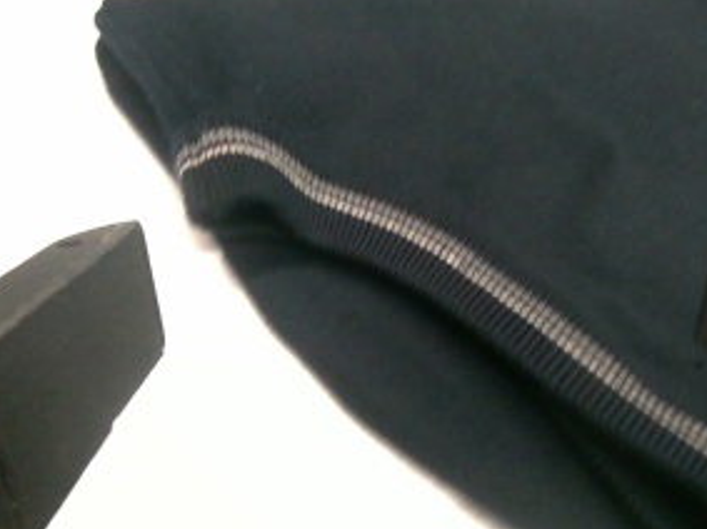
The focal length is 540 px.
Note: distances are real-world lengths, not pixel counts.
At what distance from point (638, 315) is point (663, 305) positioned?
1.2 centimetres

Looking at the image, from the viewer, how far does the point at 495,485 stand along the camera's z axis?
12.8cm

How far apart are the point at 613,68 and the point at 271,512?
0.24 m

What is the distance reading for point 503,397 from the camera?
140 mm

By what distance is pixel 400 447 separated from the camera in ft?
0.44

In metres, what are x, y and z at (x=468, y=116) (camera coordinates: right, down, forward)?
(0.046, -0.059, 0.212)

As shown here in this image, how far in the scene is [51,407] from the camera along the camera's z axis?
6.7 cm

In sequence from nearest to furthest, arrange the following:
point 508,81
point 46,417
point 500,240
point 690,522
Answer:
point 46,417
point 690,522
point 500,240
point 508,81

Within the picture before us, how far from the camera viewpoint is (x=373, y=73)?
220mm

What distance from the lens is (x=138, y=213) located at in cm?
17.4

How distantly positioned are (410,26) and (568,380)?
0.18 meters

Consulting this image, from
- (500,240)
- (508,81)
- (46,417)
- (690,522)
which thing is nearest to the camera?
(46,417)

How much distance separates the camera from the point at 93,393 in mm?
75

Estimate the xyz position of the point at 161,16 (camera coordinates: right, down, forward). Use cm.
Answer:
(-6.6, -8.5, 19.3)

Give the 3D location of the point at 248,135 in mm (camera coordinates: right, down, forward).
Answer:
(-31, -38, 164)

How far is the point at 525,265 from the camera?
165 mm

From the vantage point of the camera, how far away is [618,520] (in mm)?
126

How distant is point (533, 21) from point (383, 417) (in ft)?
0.73

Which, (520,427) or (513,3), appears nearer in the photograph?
(520,427)

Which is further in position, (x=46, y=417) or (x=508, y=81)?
(x=508, y=81)

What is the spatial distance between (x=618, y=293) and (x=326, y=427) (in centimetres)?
9.9

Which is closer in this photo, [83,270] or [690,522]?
[83,270]

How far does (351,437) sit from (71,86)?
16.6 centimetres
